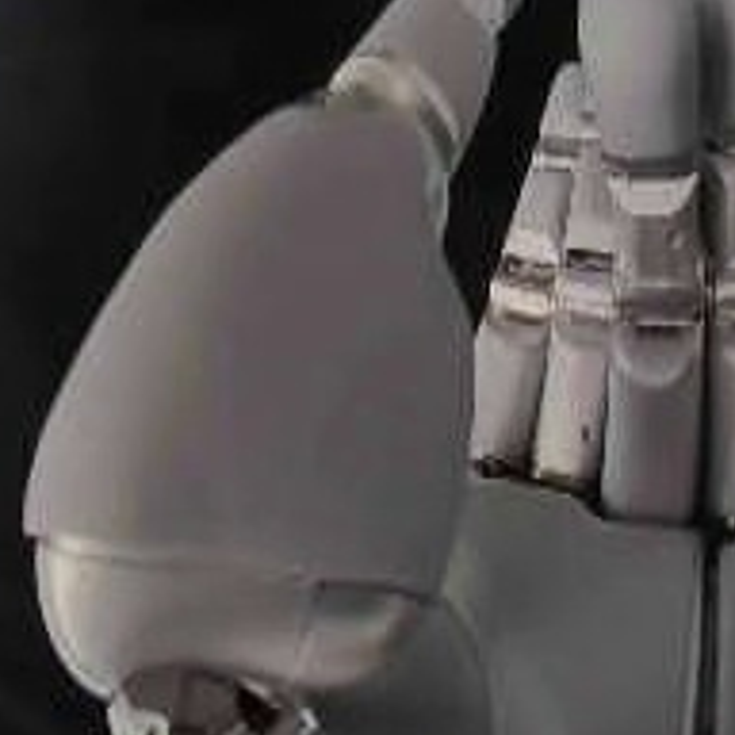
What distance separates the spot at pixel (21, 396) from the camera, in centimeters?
90.4 cm
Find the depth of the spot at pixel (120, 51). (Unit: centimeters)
90.1 cm
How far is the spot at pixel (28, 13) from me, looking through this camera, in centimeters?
101.9 cm
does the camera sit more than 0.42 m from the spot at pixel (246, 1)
Yes
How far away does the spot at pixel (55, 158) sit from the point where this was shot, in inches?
36.5 in
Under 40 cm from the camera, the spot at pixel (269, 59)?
No
